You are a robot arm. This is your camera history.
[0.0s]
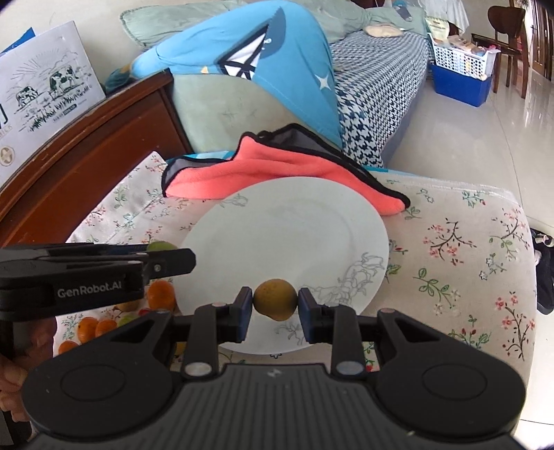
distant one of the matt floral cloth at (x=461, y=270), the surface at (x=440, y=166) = the surface at (x=440, y=166)
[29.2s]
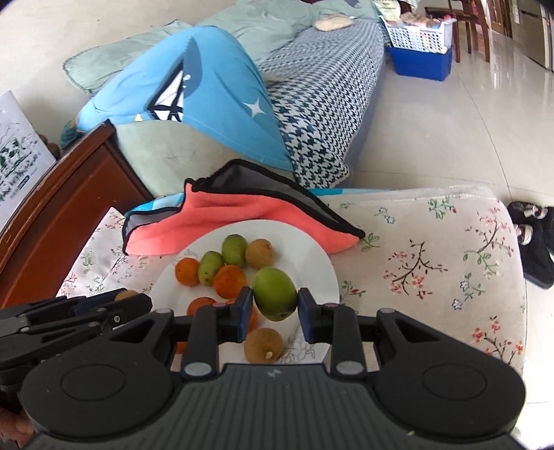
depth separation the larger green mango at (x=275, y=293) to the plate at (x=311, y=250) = 9.3 centimetres
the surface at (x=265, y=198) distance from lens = 27.7 centimetres
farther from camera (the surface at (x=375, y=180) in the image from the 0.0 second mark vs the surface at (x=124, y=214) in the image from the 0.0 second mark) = the surface at (x=124, y=214) in the image from the 0.0 second mark
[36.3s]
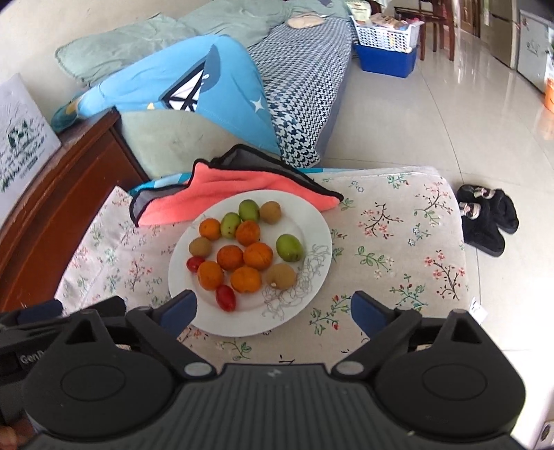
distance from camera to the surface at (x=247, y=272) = 26.3 centimetres
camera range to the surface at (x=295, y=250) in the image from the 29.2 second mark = 23.6 centimetres
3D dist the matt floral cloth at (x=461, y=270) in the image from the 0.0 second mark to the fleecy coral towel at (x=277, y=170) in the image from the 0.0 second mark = 23.3 centimetres
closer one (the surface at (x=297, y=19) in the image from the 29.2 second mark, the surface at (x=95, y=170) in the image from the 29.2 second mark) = the surface at (x=95, y=170) in the image from the 29.2 second mark
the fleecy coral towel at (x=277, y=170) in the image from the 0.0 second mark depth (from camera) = 30.9 centimetres
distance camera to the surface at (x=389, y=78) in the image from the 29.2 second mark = 125.4 centimetres
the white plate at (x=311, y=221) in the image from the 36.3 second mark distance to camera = 30.7 centimetres
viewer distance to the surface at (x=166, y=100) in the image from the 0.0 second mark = 42.3 centimetres
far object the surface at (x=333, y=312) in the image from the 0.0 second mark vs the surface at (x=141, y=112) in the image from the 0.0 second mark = the surface at (x=141, y=112) in the image from the 0.0 second mark
